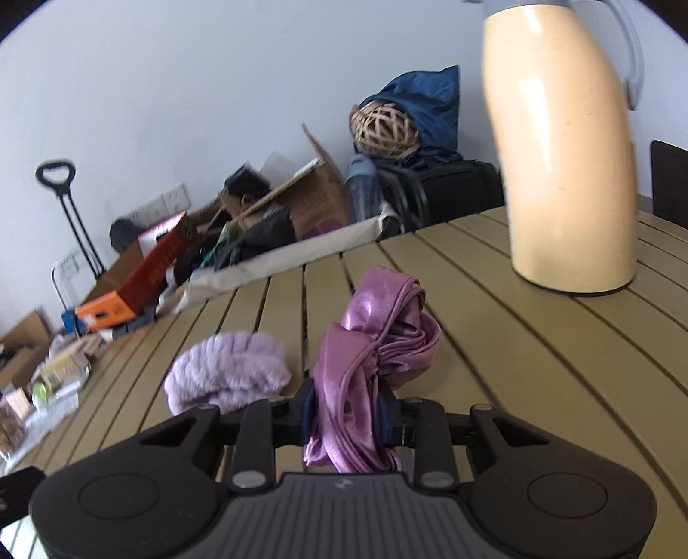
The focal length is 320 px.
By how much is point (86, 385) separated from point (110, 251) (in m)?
0.826

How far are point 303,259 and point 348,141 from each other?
0.606 m

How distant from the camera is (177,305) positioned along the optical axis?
0.552m

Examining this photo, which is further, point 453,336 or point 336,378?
point 453,336

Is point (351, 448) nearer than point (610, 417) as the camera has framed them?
Yes

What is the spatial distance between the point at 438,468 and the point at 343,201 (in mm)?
640

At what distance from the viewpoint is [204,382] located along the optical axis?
215mm

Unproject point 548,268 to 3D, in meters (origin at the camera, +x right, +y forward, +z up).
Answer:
(0.180, 0.240, 0.037)

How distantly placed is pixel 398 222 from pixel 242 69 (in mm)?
800

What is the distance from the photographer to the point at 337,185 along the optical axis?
0.652 m

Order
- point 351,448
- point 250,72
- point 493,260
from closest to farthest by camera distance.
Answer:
1. point 351,448
2. point 493,260
3. point 250,72

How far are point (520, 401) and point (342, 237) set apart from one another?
434mm

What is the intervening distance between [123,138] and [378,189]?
0.949 metres

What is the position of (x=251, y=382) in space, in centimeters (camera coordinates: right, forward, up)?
(-6.9, 22.3, -5.3)

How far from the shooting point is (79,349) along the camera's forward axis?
44.4 cm

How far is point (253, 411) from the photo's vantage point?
8.6cm

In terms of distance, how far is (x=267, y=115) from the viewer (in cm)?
86.6

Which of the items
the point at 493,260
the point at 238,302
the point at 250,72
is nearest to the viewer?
the point at 493,260

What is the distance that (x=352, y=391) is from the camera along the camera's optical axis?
0.382 feet

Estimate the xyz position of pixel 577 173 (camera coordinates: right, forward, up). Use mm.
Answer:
(177, 179, 104)

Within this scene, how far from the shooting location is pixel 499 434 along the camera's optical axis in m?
0.070

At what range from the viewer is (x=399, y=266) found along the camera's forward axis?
1.287 ft

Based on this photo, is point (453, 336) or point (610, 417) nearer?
point (610, 417)
